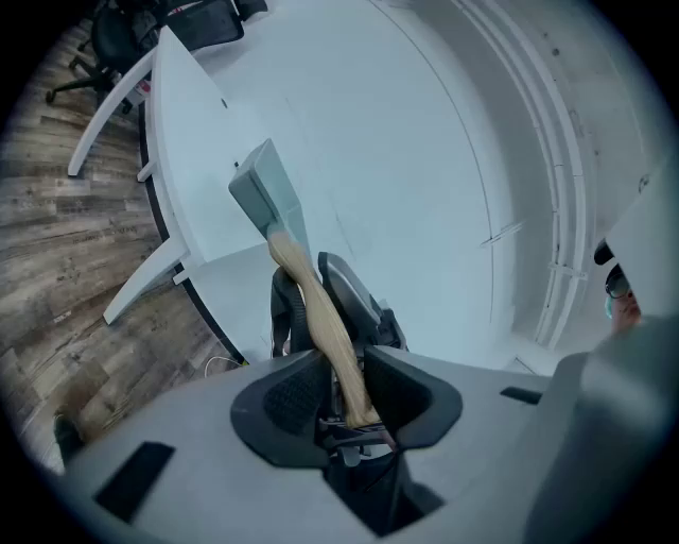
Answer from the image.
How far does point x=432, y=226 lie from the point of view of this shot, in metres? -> Point x=432, y=226 sits about 0.929 m away.
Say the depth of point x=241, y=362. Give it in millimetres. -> Looks like 998 mm.
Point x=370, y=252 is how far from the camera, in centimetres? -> About 91.9 cm from the camera.
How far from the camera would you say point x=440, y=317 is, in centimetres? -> The depth is 112.4 cm.
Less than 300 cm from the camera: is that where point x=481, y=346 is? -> yes
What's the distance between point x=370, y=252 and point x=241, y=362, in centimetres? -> They're about 122.2 cm apart.
